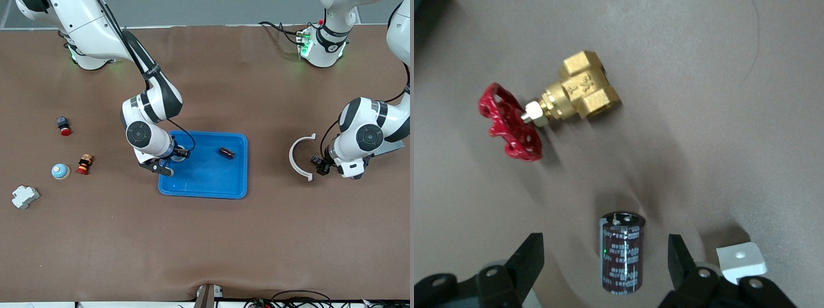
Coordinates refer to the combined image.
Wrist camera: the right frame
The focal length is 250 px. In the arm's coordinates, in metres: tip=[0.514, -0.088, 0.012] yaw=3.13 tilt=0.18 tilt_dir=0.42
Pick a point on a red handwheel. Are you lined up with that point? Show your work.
Red handwheel: pixel (512, 124)
Spot straight below the gripper: (605, 250)
Offset right in the picture ~ -0.050 m
Offset up in the picture ~ 0.084 m
Picture right, in the arm's axes = (cos(yaw), sin(yaw)) = (cos(3.13), sin(3.13)) = (-1.000, 0.012)
Picture up, in the arm's axes = (-sin(yaw), cos(yaw)) = (-0.012, -1.000)
Move = offset right * picture right + offset up * picture up = -0.050 * (-1.000, 0.012) + 0.084 * (-0.012, -1.000) = (0.049, -0.085) m
Goal = tip + move = (0.514, -0.088) + (0.049, -0.085) = (0.563, -0.173) m
Distance to move = sqrt(0.049**2 + (-0.085)**2) = 0.098 m
Lined up (within 0.02 m)? 0.098 >= 0.02, so no
